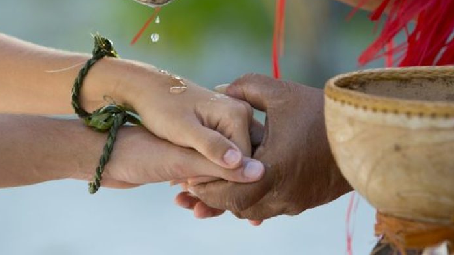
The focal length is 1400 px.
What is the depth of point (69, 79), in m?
1.419
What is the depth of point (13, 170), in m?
1.310
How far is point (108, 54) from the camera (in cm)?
142.5
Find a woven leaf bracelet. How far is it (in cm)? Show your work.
Location: (101, 114)
Edge pixels: (97, 33), (97, 189)
Size in the image = 189 - 33 = 156 px
Physical size ~ 15.1 cm
Depth = focal length * physical size / size in the image = 1400 * 15.1 / 156 = 135.5 cm
